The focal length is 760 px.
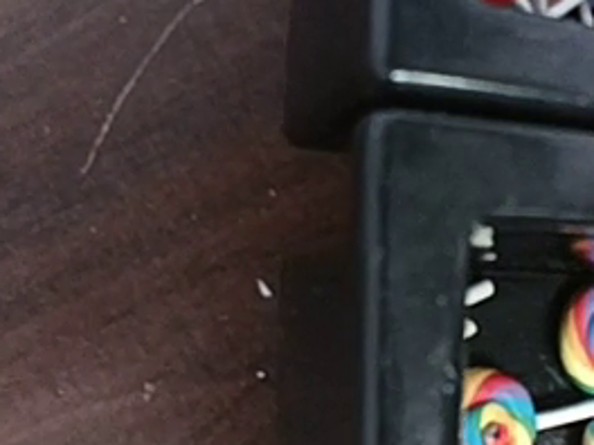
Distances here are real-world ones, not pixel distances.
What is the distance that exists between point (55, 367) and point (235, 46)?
0.094 meters

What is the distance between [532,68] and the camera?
0.224 ft

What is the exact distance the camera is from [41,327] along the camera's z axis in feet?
0.601

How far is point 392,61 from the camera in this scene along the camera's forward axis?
65mm

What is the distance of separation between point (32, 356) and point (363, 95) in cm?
14.3

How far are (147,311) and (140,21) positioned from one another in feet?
0.242

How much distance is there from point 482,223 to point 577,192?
1.1 centimetres

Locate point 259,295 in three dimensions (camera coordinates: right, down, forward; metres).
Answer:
(-0.009, 0.018, 0.189)

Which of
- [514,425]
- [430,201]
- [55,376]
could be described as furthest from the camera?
[55,376]

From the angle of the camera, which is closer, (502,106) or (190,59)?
(502,106)

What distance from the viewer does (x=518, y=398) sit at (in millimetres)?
142

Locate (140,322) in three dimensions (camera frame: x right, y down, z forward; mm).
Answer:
(-39, 25, 186)

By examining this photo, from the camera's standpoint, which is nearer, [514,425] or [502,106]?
[502,106]

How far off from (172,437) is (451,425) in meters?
0.132

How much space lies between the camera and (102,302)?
0.185 metres

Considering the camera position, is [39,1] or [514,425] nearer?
[514,425]

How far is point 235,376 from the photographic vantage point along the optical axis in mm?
187

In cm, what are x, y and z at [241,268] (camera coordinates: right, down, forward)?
(-1.4, 1.1, 18.9)

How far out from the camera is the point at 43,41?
0.186 metres

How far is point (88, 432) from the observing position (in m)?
0.183

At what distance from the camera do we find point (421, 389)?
0.065 m

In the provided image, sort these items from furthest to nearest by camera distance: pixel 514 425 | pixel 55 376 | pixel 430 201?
1. pixel 55 376
2. pixel 514 425
3. pixel 430 201

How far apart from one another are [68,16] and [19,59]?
17 millimetres
